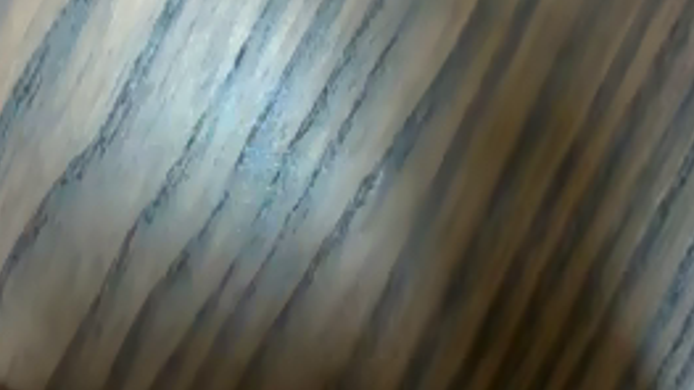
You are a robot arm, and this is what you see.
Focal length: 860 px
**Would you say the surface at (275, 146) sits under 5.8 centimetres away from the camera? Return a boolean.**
false

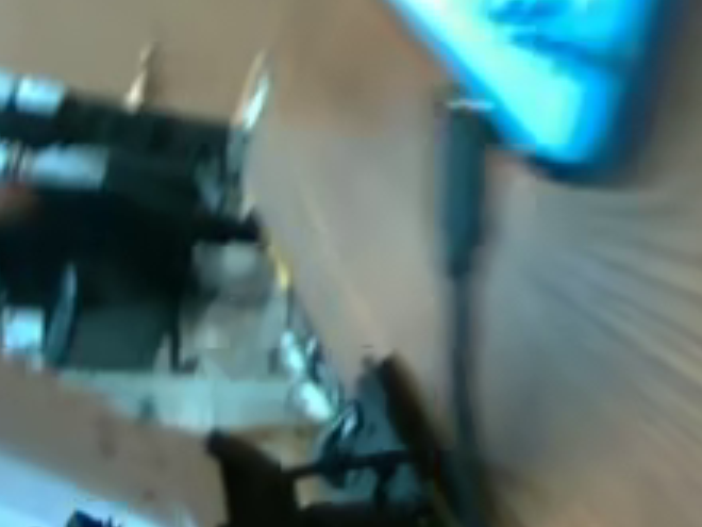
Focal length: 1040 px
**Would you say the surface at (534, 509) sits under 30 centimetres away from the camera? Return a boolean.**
false

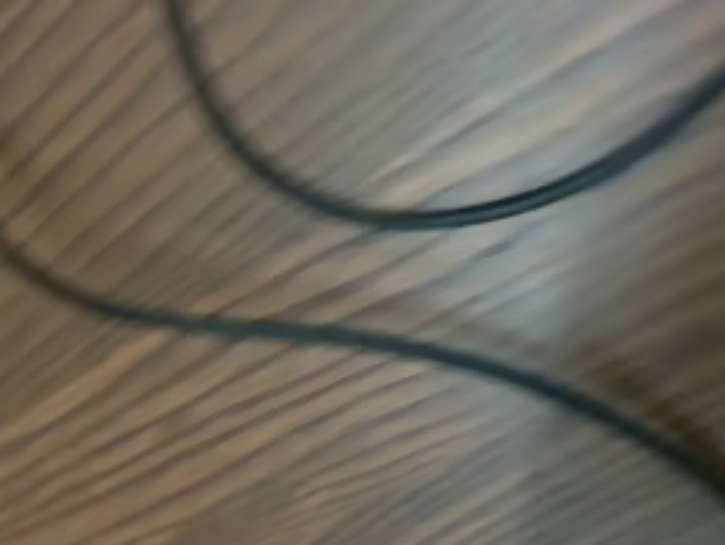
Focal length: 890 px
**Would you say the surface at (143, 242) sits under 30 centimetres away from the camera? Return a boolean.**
true

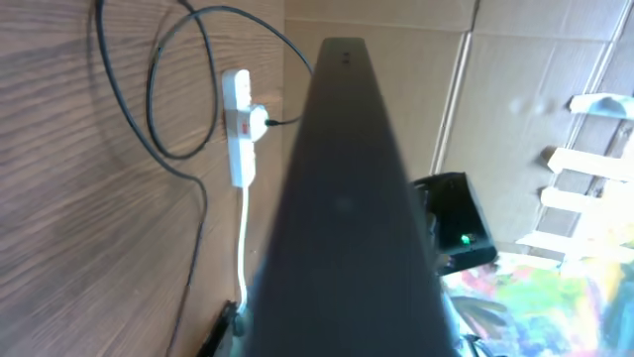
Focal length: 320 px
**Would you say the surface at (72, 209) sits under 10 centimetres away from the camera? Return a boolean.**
false

